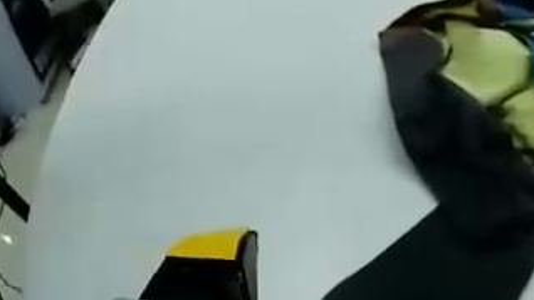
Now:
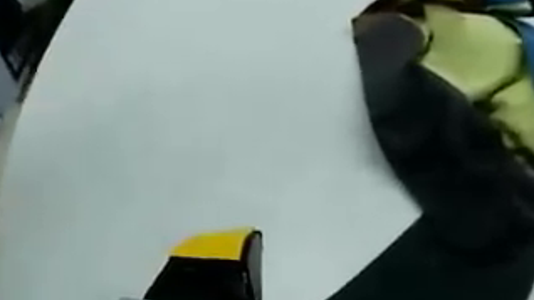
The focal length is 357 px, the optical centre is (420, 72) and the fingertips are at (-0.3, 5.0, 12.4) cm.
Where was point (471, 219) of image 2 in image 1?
[481, 211]
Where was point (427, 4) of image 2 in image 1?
[447, 20]
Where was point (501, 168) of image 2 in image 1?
[507, 166]
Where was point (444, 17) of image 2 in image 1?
[462, 32]
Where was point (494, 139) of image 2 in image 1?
[505, 141]
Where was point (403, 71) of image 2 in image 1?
[425, 79]
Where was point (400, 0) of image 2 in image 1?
[424, 16]
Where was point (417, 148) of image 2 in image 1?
[436, 147]
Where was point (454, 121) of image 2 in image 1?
[469, 124]
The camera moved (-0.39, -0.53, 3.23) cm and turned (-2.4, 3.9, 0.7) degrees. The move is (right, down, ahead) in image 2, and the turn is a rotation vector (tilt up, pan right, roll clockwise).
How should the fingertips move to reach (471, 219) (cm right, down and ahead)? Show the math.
Match in image 1: (481, 211)
Lens distortion: small
With the camera's turn undone = (481, 211) rotated by (2.4, -3.9, -0.7) degrees = (457, 192)
Parallax in y = 192 - 219 = -27 px
Pixels from centre = 192 - 72 = 120 px
Depth = (focal length · move down - pixels from centre · move ahead) / parallax = (357 · (-0.53) - 120 · 3.23) / (-27) = (-189.21 - 387.6) / (-27) = -576.81 / (-27) = 21.4 cm
Right of the camera ≈ 3.3 cm
Down from the camera ≈ 9.5 cm
Offset = (right, down, depth) - fingertips = (3.3, 9.5, 21.4) - (-0.3, 5.0, 12.4) = (3.6, 4.5, 9.0) cm
Would closing now pinch that exact spot? no
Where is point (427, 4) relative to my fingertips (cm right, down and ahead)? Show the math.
Match in image 1: (447, 20)
Lens distortion: small
With the camera's turn undone = (447, 20) rotated by (2.4, -3.9, -0.7) degrees = (422, 5)
Parallax in x = 422 - 427 = -5 px, too small to triangulate
Estimated depth ≈ 33.2 cm
Right of the camera = (x - centre x) · depth / focal length = (427 - 420) · 33.2 / 357 = 0.7 cm
Down from the camera = (y - centre y) · depth / focal length = (4 - 72) · 33.2 / 357 = -6.3 cm
Offset = (right, down, depth) - fingertips = (0.7, -6.3, 33.2) - (-0.3, 5.0, 12.4) = (1.0, -11.3, 20.8) cm
Would closing now pinch that exact spot? no
